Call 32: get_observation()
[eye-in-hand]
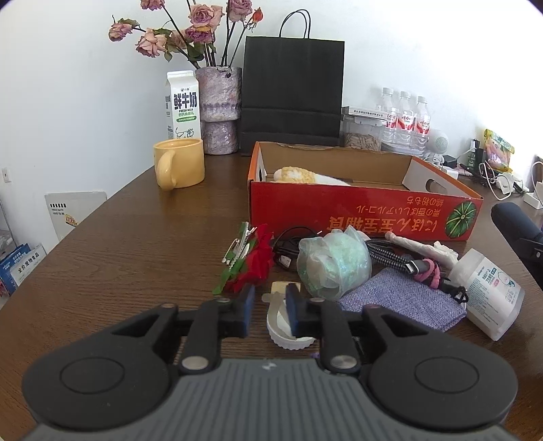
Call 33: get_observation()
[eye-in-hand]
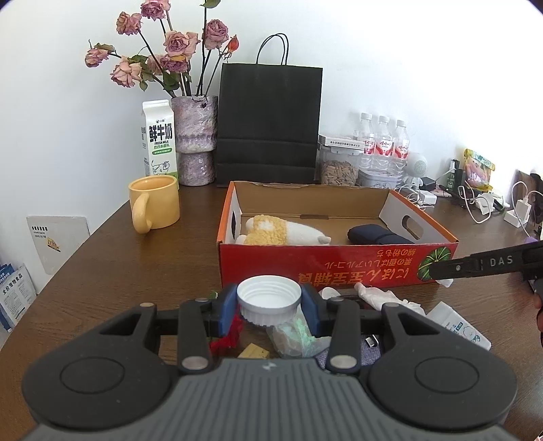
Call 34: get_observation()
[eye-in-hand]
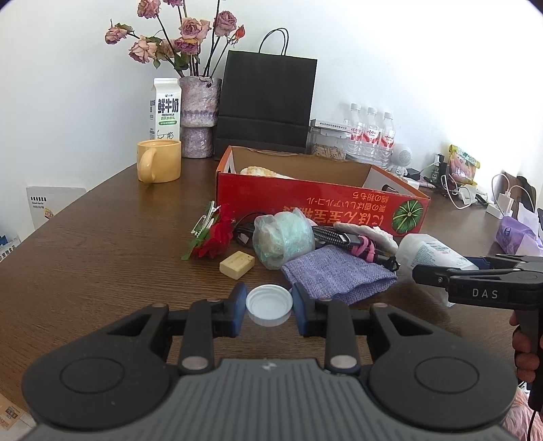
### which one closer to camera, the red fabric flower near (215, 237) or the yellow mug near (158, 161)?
the red fabric flower

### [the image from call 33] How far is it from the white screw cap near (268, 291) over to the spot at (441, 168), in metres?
roughly 0.927 meters

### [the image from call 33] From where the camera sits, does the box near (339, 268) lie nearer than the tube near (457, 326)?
nope

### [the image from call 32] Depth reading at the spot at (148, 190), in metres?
roughly 0.427 meters

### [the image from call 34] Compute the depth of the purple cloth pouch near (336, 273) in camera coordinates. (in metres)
roughly 0.217 meters

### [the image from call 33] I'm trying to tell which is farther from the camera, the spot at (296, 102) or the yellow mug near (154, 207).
the spot at (296, 102)

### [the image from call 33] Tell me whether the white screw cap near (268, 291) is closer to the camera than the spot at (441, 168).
yep

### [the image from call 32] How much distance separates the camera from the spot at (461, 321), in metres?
roughly 0.175 meters

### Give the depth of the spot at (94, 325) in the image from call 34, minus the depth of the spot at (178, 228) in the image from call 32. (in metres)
-0.154 meters

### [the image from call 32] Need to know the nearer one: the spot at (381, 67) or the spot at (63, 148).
the spot at (381, 67)

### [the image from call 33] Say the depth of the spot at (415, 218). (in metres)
roughly 0.397 meters

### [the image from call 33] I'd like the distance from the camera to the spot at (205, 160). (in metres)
roughly 0.639 meters

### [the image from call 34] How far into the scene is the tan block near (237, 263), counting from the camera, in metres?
roughly 0.242 meters

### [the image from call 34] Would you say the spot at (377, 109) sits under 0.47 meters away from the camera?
nope

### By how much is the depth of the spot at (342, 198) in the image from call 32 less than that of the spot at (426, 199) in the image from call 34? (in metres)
0.081 meters

